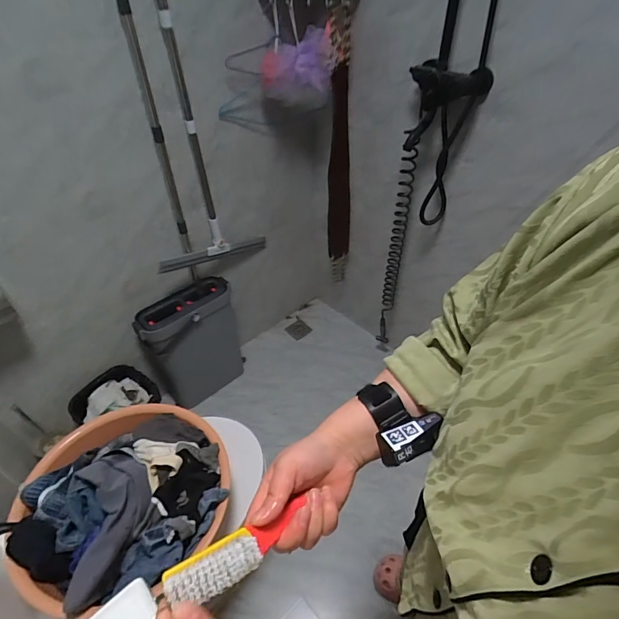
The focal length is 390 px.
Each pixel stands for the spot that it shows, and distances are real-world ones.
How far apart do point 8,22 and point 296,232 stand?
42.83 inches

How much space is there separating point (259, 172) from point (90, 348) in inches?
32.77

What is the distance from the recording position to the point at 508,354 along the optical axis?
0.291 metres

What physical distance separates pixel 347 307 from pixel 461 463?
1579 mm

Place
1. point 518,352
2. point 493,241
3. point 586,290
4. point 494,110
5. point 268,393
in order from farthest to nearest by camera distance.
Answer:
point 268,393
point 493,241
point 494,110
point 518,352
point 586,290

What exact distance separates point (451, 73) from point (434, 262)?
0.565m

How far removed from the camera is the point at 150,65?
1010mm

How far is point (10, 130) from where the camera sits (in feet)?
2.960

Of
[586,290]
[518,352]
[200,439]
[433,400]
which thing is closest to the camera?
[586,290]

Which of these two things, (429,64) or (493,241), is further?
(493,241)

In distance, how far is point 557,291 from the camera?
261 millimetres

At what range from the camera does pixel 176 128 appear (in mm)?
1114

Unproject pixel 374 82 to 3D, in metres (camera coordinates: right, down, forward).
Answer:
(0.191, -0.666, 1.157)

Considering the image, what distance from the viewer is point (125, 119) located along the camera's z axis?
3.362ft

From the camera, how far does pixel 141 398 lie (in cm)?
133.5

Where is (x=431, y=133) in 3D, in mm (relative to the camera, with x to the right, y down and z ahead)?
(337, -483, 1084)

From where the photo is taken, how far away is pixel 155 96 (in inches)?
41.32

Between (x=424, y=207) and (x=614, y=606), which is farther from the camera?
(x=424, y=207)

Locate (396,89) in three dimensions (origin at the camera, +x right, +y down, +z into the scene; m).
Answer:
(0.259, -0.657, 1.177)

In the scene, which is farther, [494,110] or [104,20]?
[494,110]

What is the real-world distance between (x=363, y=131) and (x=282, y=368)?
101.1cm

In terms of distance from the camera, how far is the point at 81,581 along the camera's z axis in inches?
23.89

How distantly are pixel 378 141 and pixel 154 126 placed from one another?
69.9cm
